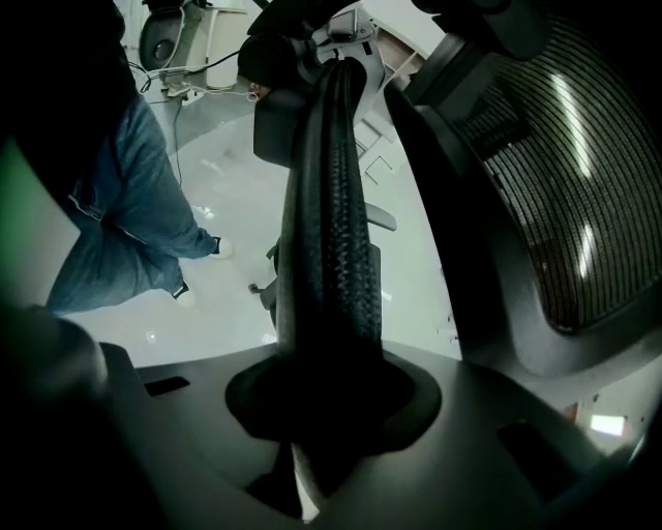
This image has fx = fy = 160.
Which lies at the greater depth: the spot at pixel x=442, y=307 or the spot at pixel x=373, y=125?
(A) the spot at pixel x=442, y=307
(B) the spot at pixel x=373, y=125
A
The spot at pixel x=279, y=176 or the spot at pixel x=219, y=231: which one is farther away from the camera?
(A) the spot at pixel x=219, y=231
(B) the spot at pixel x=279, y=176
B
How far does the camera sit from the spot at pixel x=188, y=283?
(A) 27.6 inches
(B) 17.5 inches
A
Is the spot at pixel x=213, y=199 nearer to the point the photo was taken from than the spot at pixel x=400, y=271?
(A) Yes
(B) No
A
how far between the spot at pixel x=219, y=231 and the spot at pixel x=279, y=176
(A) 26.3 inches
(B) 17.3 inches
(C) 40.1 inches
A
